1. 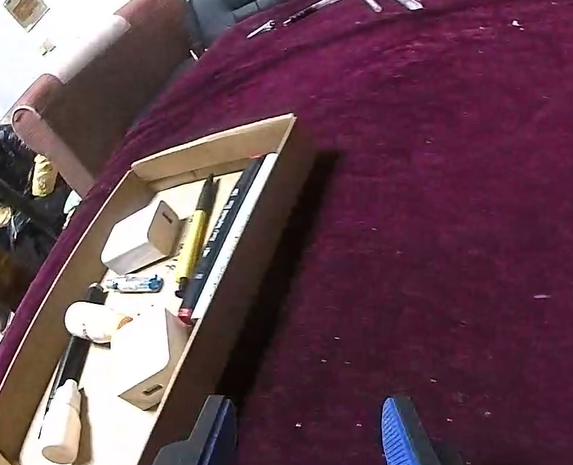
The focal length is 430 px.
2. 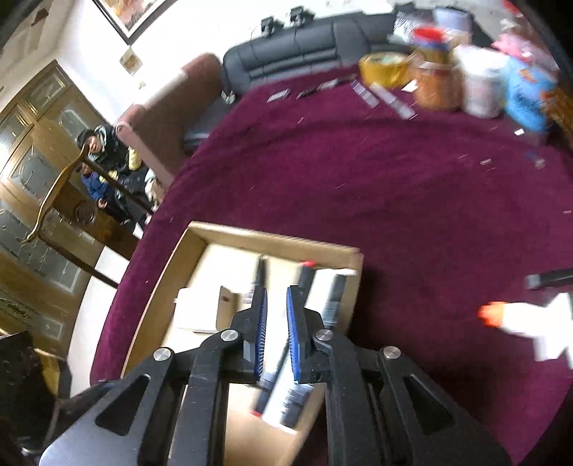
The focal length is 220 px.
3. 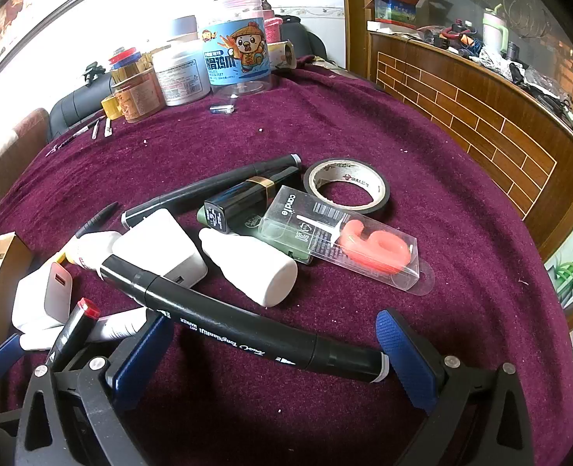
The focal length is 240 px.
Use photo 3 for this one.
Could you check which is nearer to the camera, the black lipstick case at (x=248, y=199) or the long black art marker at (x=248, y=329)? The long black art marker is nearer.
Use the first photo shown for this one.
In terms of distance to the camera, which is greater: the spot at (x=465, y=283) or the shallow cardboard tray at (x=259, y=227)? Probably the shallow cardboard tray at (x=259, y=227).
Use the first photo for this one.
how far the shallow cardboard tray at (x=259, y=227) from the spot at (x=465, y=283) It's about 12.0 centimetres.
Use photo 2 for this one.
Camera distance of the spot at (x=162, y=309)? Around 23.5 centimetres.
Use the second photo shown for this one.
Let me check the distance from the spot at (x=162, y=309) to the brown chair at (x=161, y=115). roughly 124.7 centimetres
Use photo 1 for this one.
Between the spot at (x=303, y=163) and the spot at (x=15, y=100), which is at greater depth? That's the spot at (x=15, y=100).
